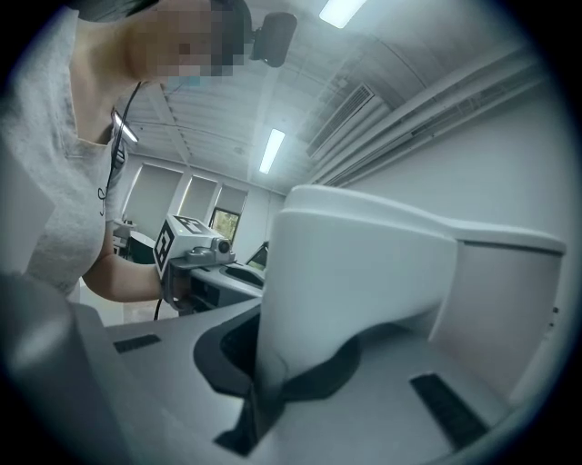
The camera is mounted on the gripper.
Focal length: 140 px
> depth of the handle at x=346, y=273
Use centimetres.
4.7 centimetres.
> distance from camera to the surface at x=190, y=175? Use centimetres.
303.6 centimetres.
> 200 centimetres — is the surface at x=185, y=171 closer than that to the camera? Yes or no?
No.
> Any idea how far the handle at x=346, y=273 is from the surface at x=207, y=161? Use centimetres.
390.5 centimetres.
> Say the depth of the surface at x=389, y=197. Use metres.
1.398 metres.
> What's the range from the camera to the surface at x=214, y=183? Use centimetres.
329.6 centimetres.
